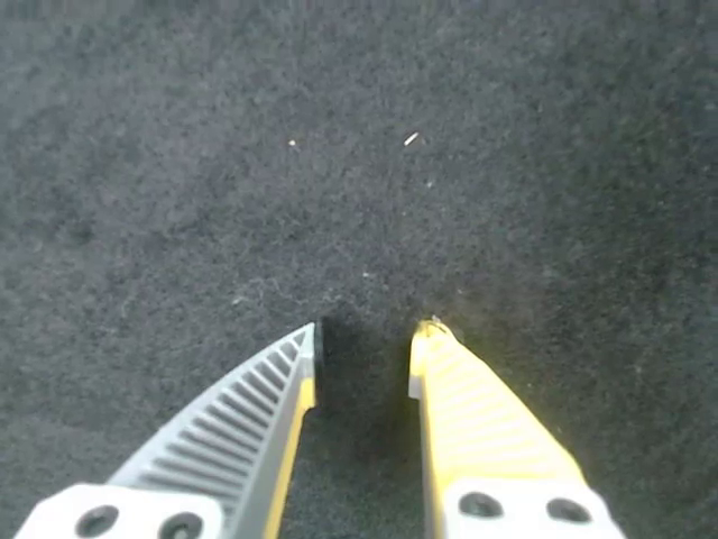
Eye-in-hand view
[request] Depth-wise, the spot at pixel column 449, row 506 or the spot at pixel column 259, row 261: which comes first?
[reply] The spot at pixel column 449, row 506.
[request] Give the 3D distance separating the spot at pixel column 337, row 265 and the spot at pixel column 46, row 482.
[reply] Around 3.7 inches.
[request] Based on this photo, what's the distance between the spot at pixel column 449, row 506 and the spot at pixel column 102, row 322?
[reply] Around 3.4 inches.
